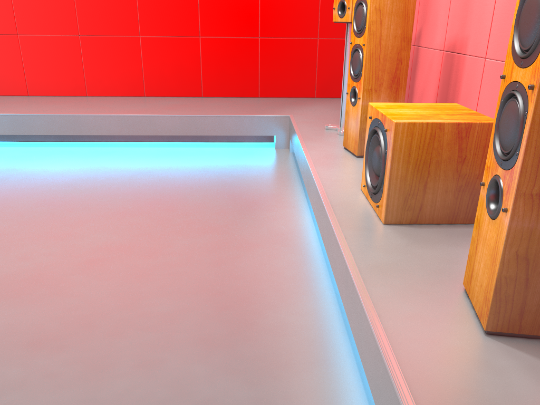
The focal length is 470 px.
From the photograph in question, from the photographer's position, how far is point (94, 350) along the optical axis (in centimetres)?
137

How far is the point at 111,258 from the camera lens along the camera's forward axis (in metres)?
1.89

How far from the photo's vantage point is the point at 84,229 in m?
2.14

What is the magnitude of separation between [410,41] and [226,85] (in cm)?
215

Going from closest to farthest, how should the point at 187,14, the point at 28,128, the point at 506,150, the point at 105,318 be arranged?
the point at 506,150, the point at 105,318, the point at 28,128, the point at 187,14

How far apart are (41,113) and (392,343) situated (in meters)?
3.17

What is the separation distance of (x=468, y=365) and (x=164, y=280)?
1.11 meters

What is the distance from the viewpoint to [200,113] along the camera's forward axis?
3445 millimetres

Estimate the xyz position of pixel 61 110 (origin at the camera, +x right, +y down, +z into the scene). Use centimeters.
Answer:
(-155, -68, 347)

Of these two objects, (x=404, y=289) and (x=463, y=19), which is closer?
(x=404, y=289)

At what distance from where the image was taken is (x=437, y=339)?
3.43 ft

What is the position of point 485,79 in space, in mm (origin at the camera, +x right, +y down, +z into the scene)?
(984, -562, 2136)

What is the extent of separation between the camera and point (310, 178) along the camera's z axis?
7.20ft

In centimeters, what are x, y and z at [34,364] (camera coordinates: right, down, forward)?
(-66, 45, 131)

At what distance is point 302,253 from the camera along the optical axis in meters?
1.95

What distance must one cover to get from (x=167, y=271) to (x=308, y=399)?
806 mm

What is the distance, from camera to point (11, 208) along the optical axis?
7.76 ft

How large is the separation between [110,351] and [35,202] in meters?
1.38

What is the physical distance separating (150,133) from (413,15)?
2.01m

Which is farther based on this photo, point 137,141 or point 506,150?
point 137,141

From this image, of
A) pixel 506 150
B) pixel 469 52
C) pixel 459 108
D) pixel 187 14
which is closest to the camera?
pixel 506 150

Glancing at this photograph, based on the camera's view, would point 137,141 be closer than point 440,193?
No

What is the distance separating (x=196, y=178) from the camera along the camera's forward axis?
2.83 metres
